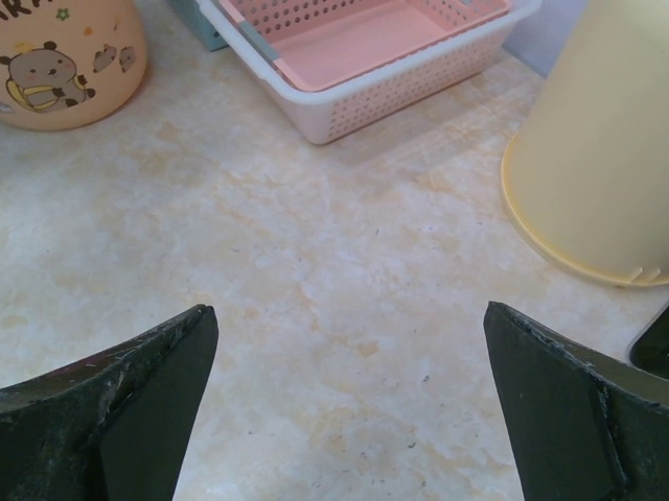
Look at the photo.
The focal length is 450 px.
Q: Please tell me whether the surface at column 497, row 364 or the surface at column 516, row 193 is farther from the camera.
A: surface at column 516, row 193
Q: Depth check: is the surface at column 358, row 253 in front of the surface at column 112, row 429 from the camera's point of view? True or false?
A: false
Q: What's the camera's distance to the surface at column 616, row 67 in inches? Number only.
A: 12.1
